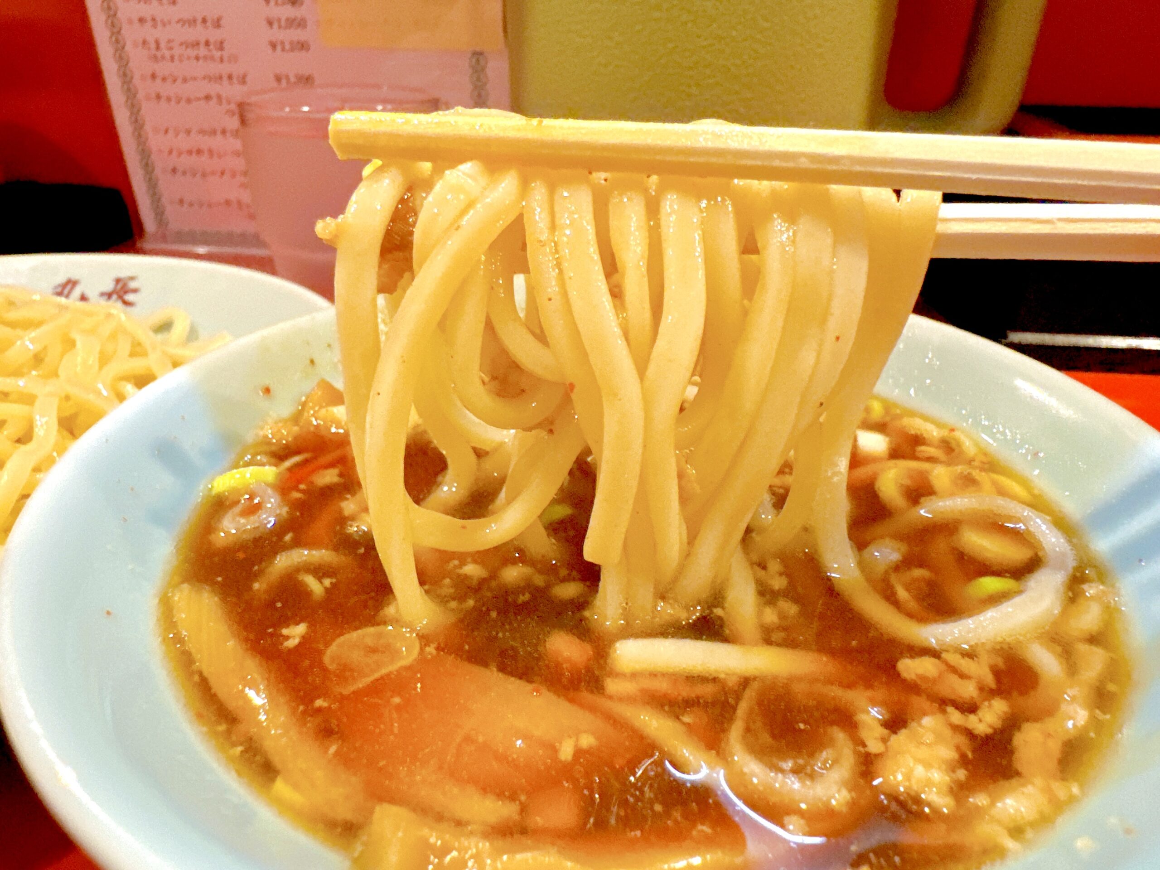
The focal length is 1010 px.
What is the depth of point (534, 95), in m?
0.34
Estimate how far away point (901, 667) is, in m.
0.19
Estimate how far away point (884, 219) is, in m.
0.17
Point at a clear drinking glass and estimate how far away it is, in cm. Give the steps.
Location: (305, 170)
Edge pixels: (277, 272), (331, 88)
Size in pixels = √((331 - 277)² + (272 - 88)²) = 192 px
Physical size ≈ 6.7 cm
Distance = focal length · physical size / size in pixels = 1010 · 6.7 / 192 = 35.2 cm
